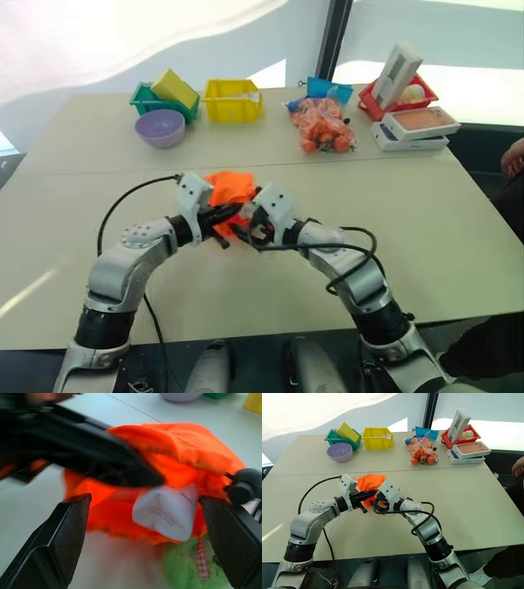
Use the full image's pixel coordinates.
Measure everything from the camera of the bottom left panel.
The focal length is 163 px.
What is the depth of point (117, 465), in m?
0.087
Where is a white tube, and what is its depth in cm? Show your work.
Location: (166, 511)
Opposite edges: (134, 503), (195, 514)
Apparent span = √((195 − 134)² + (514 − 503)²) = 62 px
True span ≈ 4.0 cm
Distance = focal length × true span / apparent span = 163 × 4.0 / 62 = 10.5 cm
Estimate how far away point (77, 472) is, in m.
0.091
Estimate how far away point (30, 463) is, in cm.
9.0
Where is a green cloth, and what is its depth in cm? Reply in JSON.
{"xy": [188, 566], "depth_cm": 13.8}
